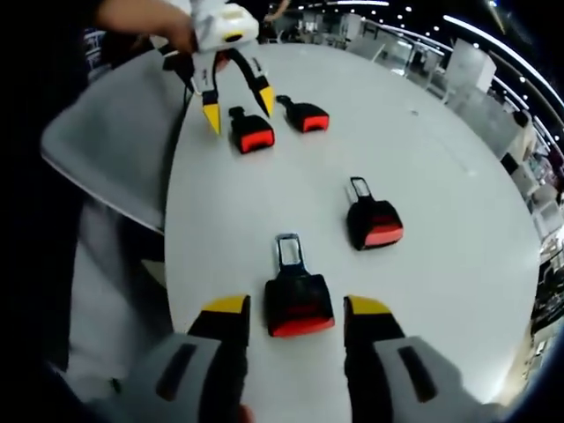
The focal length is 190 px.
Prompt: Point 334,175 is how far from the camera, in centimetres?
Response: 22.2

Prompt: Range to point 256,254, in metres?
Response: 0.164

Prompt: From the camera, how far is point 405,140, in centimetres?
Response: 29.5

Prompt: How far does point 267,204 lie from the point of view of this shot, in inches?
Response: 7.6

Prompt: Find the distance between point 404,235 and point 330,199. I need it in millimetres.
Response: 97

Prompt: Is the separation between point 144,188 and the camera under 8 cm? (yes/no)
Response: no

